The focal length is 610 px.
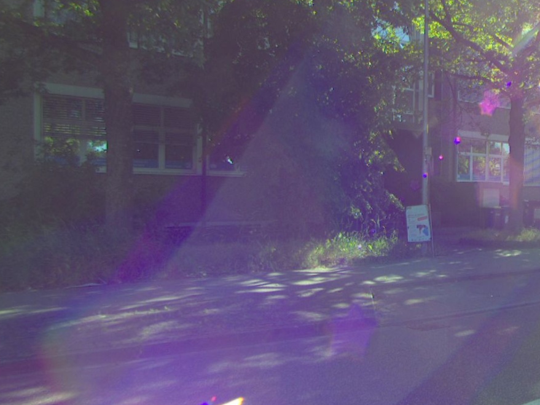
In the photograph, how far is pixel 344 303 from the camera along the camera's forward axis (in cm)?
827

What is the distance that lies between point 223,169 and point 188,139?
5.17ft

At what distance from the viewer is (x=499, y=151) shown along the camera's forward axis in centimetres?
3130

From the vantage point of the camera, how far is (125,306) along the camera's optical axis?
27.1 ft

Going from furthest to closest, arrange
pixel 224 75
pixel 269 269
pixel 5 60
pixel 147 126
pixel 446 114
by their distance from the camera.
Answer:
pixel 446 114 → pixel 147 126 → pixel 224 75 → pixel 5 60 → pixel 269 269

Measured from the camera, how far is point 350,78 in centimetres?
1440

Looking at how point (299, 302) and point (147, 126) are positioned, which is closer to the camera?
point (299, 302)

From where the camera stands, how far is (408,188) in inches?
884

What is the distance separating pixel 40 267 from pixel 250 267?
3.41 m

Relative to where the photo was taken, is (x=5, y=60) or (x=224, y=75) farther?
(x=224, y=75)

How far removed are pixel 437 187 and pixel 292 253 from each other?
41.5 feet

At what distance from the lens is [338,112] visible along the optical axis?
591 inches

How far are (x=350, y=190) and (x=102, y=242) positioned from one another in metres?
6.46

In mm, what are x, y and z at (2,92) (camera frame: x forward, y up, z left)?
(16611, 2612, 6439)

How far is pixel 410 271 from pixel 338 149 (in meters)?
4.27

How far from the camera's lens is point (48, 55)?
56.1 feet

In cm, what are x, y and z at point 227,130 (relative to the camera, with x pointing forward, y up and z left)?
(1905, 209, 120)

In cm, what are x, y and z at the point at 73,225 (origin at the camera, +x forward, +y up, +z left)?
(1243, -41, 362)

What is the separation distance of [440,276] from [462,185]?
1403 cm

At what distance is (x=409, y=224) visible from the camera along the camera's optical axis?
574 inches

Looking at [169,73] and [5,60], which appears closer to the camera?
[5,60]

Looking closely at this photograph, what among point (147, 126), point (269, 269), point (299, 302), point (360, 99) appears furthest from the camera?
point (147, 126)

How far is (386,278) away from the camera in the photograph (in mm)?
10652
